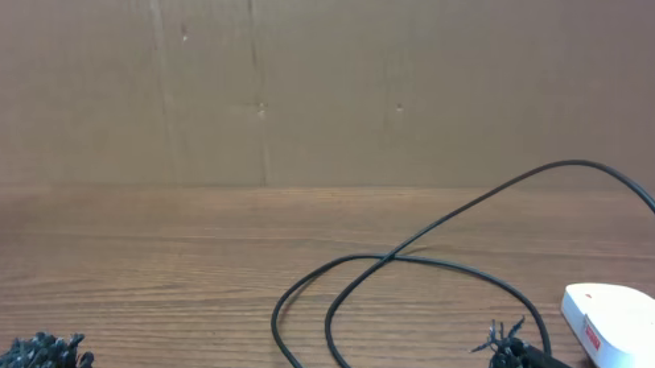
**Along the viewing direction, how far away is the spot at (x=532, y=154)?**
Close to 60.3 centimeters.

**Which object lies further away from the lens, the spot at (x=87, y=161) or the spot at (x=404, y=65)?**
I think the spot at (x=87, y=161).

**How much distance separates the camera from the spot at (x=320, y=40)?**
It's about 57.5 centimeters away.

